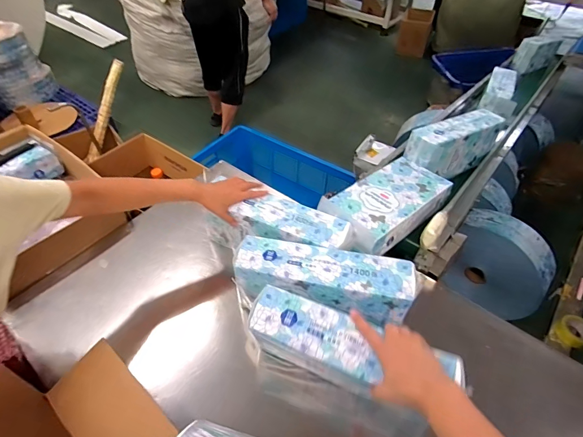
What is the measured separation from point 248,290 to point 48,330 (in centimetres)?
47.5

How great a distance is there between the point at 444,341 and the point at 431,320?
64mm

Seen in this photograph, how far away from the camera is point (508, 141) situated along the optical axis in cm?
143.8

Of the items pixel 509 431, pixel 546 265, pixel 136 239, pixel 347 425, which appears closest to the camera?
pixel 509 431

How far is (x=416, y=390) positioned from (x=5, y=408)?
0.66m

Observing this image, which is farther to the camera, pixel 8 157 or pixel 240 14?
pixel 240 14

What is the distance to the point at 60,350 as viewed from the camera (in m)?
0.76

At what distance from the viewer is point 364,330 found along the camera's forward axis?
1.921 ft

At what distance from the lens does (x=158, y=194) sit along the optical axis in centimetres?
75.4

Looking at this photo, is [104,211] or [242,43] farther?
[242,43]

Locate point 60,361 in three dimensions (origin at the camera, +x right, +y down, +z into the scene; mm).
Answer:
(-499, 309, 747)

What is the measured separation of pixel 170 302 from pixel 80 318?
203 millimetres

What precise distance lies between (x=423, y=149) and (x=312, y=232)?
430 millimetres

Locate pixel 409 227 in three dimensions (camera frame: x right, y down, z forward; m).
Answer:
(0.281, 0.021, 0.861)

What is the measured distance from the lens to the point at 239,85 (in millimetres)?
2350

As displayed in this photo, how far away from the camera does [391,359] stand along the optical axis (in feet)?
1.77

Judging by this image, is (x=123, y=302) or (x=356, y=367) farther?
(x=123, y=302)

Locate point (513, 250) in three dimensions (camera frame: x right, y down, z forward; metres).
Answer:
(0.857, 0.124, 1.416)

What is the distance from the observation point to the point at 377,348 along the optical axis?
56.2 centimetres

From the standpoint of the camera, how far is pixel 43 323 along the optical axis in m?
0.79

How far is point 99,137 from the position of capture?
66.33 inches

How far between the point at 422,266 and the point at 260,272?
1.364 feet

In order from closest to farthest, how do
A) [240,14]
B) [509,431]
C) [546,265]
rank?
[509,431], [546,265], [240,14]
